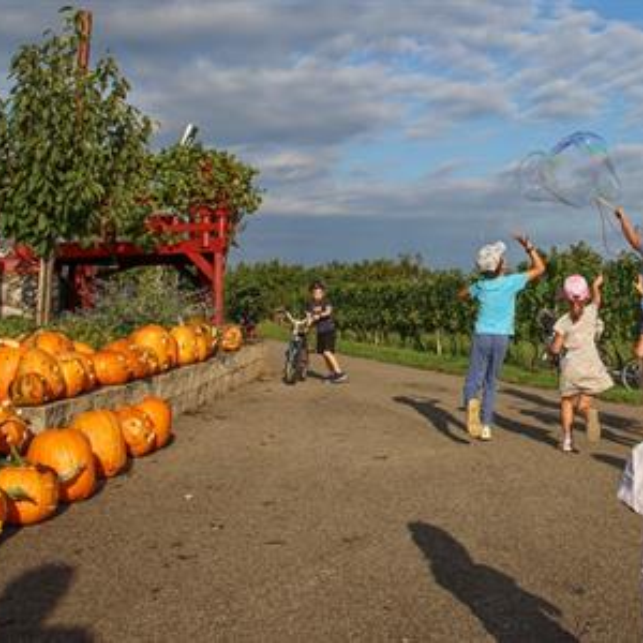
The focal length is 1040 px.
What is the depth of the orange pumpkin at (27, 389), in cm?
859.4
